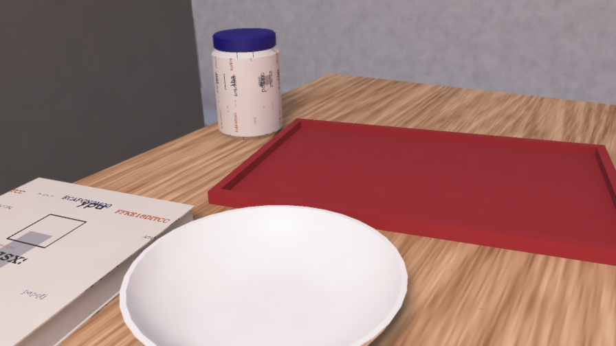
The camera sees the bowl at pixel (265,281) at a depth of 12 in.
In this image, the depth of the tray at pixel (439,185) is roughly 17 in.
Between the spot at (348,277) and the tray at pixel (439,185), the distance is 6 in.
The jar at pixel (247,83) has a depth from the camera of 21 in.
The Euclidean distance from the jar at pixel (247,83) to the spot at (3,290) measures 12 in.
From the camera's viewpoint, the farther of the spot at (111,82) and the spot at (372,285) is the spot at (111,82).
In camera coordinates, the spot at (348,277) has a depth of 12 in.
